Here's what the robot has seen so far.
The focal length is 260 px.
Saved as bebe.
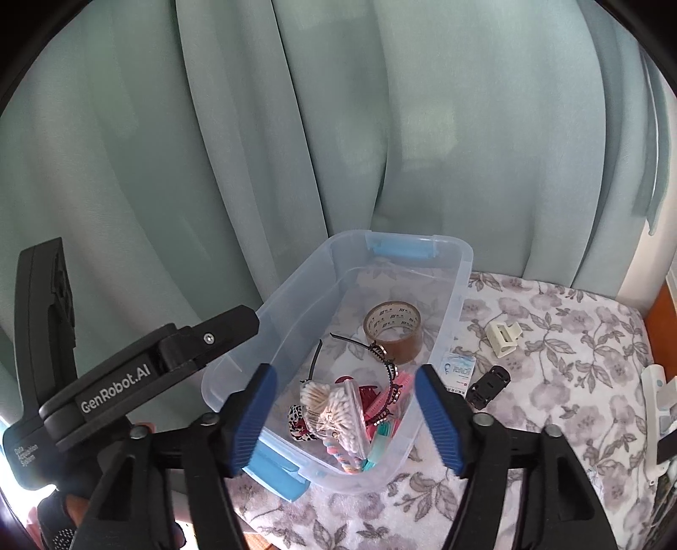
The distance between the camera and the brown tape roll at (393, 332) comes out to 40.6 cm.
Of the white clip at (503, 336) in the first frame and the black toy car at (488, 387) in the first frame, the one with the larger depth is the white clip.
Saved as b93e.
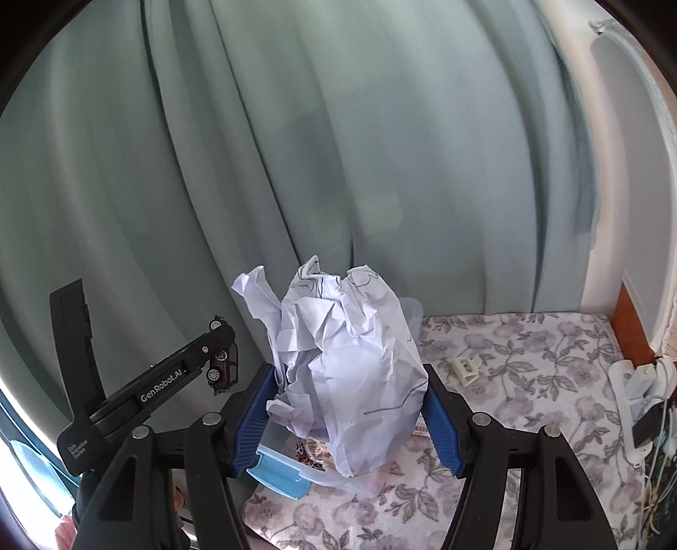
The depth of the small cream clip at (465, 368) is 42.6 cm.
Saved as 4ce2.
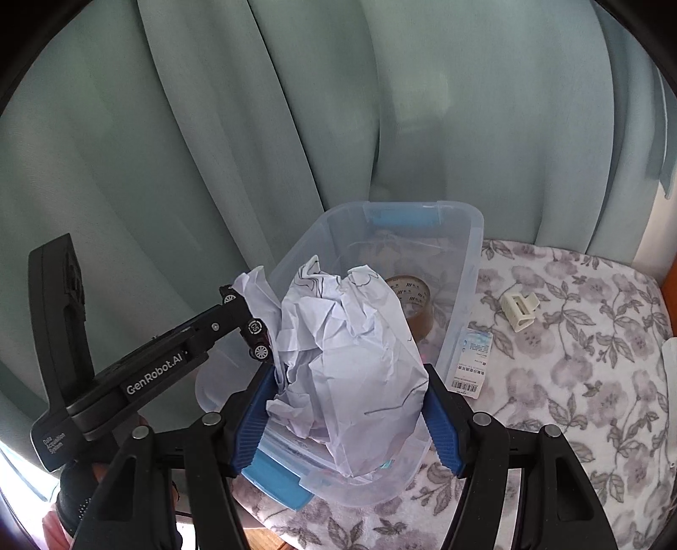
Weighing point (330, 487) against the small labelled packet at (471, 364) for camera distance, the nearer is point (330, 487).
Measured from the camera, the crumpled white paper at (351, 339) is 9.7 cm away.
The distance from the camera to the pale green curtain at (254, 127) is 27.8 cm.
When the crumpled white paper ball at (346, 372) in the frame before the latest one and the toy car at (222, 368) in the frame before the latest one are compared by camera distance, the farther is the toy car.
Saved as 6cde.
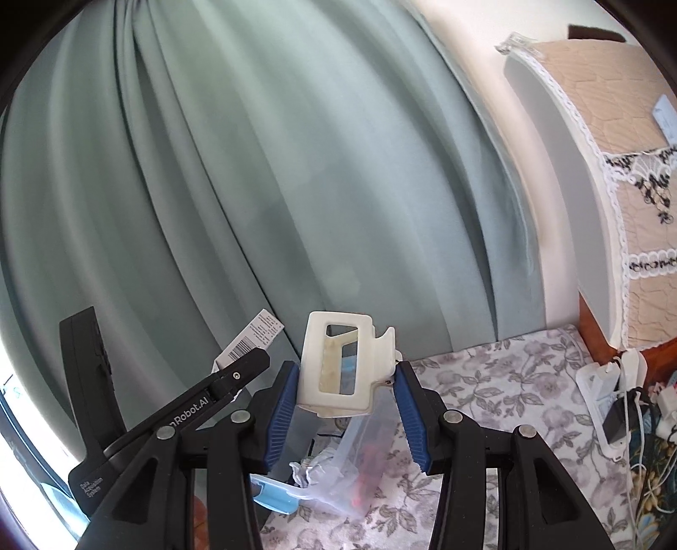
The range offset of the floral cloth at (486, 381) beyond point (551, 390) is 12.3 cm.
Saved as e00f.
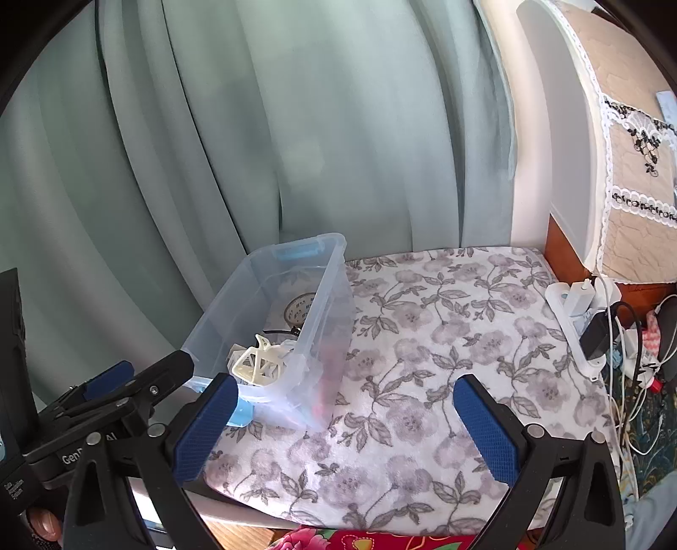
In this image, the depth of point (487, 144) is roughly 35.2 cm.
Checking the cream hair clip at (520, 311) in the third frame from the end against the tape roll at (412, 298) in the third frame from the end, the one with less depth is the cream hair clip.
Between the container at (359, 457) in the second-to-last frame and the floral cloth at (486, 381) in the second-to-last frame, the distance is 30.5 cm.
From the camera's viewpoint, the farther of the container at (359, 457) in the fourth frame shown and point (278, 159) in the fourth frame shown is point (278, 159) in the fourth frame shown.
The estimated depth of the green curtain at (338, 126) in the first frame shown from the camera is 33.5 cm.
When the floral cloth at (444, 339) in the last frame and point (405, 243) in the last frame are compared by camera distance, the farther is point (405, 243) in the last frame.
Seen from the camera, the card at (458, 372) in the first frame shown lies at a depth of 31.1 cm.
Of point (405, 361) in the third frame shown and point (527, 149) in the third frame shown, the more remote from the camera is point (527, 149) in the third frame shown.
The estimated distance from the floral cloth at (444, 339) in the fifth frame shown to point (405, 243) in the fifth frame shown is 25.7 cm.
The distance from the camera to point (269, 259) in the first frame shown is 38.1 cm.
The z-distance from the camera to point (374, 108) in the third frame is 30.6 cm.
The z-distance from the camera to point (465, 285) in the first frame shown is 24.0 cm.
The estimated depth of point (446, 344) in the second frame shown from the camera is 50.7 cm.
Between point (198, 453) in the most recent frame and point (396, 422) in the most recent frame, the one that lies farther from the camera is point (396, 422) in the most recent frame.
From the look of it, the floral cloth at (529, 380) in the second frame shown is 34.8 cm from the camera.
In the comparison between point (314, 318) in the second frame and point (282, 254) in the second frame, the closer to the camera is point (314, 318) in the second frame.
